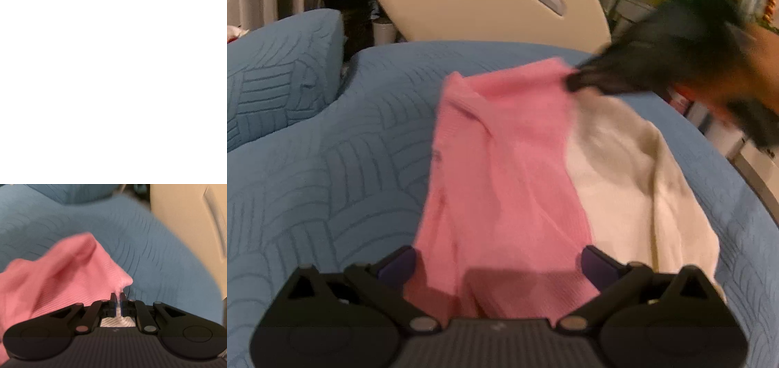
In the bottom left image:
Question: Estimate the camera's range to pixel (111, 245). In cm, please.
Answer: 30.3 cm

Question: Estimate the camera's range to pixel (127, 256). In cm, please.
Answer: 31.3 cm

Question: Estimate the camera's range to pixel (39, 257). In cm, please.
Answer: 20.4 cm

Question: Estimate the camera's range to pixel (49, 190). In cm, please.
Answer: 25.2 cm

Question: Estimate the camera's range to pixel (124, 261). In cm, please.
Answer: 29.8 cm

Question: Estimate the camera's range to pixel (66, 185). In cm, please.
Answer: 24.1 cm

